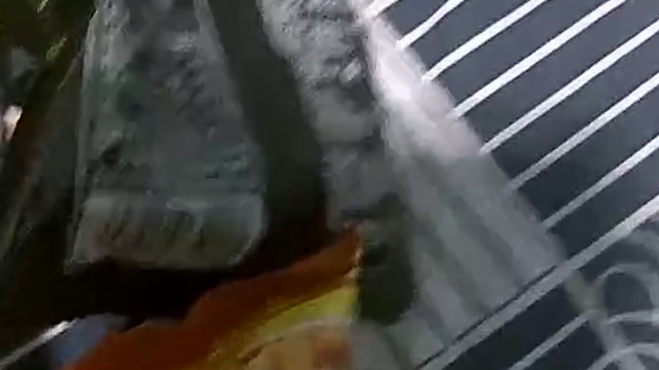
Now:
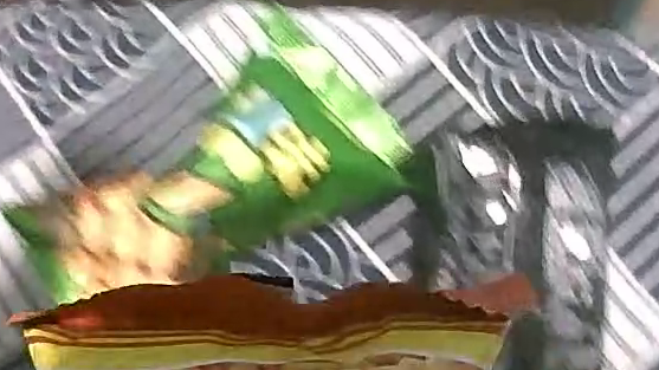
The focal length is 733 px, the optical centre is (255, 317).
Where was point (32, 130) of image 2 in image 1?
out of view
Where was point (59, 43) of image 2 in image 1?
out of view
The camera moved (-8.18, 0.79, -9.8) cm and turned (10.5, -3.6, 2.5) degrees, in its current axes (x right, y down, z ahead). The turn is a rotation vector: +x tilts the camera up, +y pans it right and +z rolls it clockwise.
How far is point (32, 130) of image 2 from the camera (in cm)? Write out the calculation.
In image 1: out of view, so can't triangulate
Depth by eye ~ 29.8 cm
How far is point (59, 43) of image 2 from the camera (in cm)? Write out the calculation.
In image 1: out of view, so can't triangulate
Depth by eye ~ 30.5 cm
